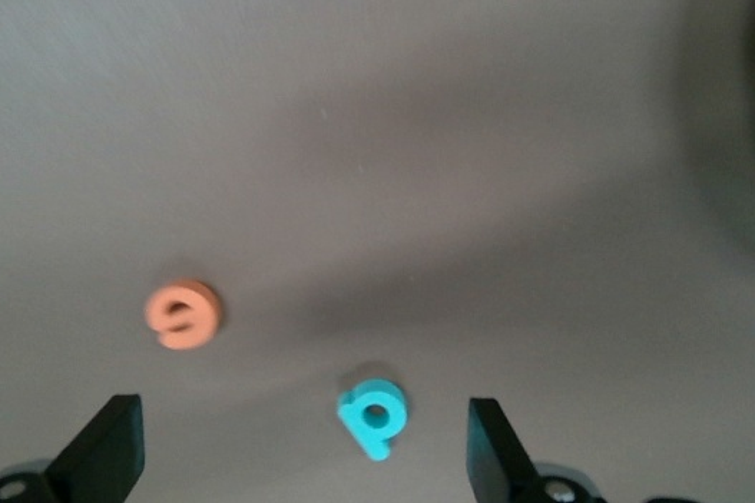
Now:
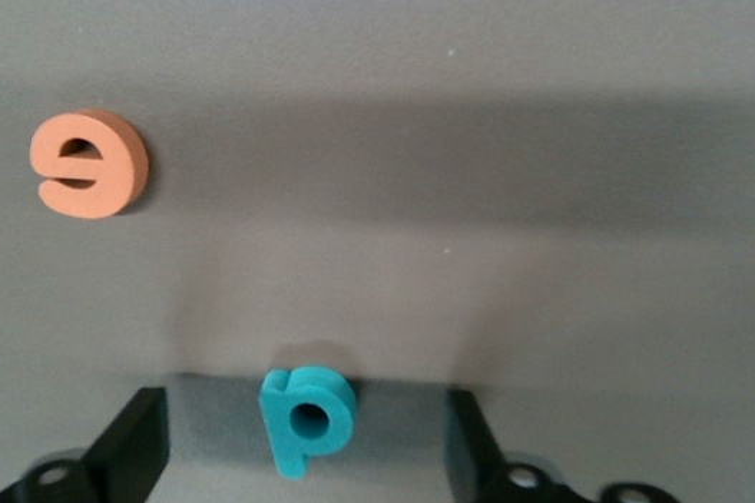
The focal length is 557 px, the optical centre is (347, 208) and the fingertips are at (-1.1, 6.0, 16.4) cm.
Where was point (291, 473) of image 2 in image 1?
[378, 455]
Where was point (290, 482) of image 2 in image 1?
[382, 464]
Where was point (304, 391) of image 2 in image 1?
[367, 398]
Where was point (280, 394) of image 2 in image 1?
[351, 406]
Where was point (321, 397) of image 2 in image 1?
[380, 398]
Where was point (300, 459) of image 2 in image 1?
[380, 443]
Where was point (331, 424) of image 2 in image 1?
[391, 415]
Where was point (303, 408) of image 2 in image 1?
[369, 408]
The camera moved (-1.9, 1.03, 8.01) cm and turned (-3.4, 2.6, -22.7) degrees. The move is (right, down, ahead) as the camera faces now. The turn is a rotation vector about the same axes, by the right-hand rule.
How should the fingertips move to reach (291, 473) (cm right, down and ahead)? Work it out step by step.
In image 1: (378, 455)
Lens distortion: small
Corrected for the turn = (378, 455) rotated by (3.4, -2.6, 22.7) degrees = (264, 406)
Shift in y = 406 - 473 = -67 px
Pixels from centre = 406 - 208 = 198 px
Depth = (focal length * move down - pixels from centre * move ahead) / shift = (557 * 1.03 - 198 * 8.01) / (-67) = (573.71 - 1585.98) / (-67) = -1012.27 / (-67) = 15.1 cm
Right of the camera = (x - centre x) * depth / focal length = (291 - 347) * 15.1 / 557 = -1.5 cm
Down from the camera = (y - centre y) * depth / focal length = (473 - 208) * 15.1 / 557 = 7.2 cm
From the fingertips = (right, down, depth) - fingertips = (-1.5, 7.2, 15.1) - (-1.1, 6.0, 16.4) = (-0.4, 1.2, -1.3) cm
Between the fingers? maybe
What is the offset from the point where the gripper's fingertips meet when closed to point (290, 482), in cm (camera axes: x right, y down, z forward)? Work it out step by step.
In image 1: (382, 464)
Lens distortion: small
Corrected for the turn = (382, 464) rotated by (3.4, -2.6, 22.7) degrees = (264, 415)
Shift in y = 415 - 482 = -67 px
Pixels from centre = 415 - 208 = 207 px
Depth = (focal length * move down - pixels from centre * move ahead) / shift = (557 * 1.03 - 207 * 8.01) / (-67) = (573.71 - 1658.07) / (-67) = -1084.36 / (-67) = 16.2 cm
Right of the camera = (x - centre x) * depth / focal length = (290 - 347) * 16.2 / 557 = -1.7 cm
Down from the camera = (y - centre y) * depth / focal length = (482 - 208) * 16.2 / 557 = 8.0 cm
From the fingertips = (right, down, depth) - fingertips = (-1.7, 8.0, 16.2) - (-1.1, 6.0, 16.4) = (-0.6, 2.0, -0.2) cm
Between the fingers? no
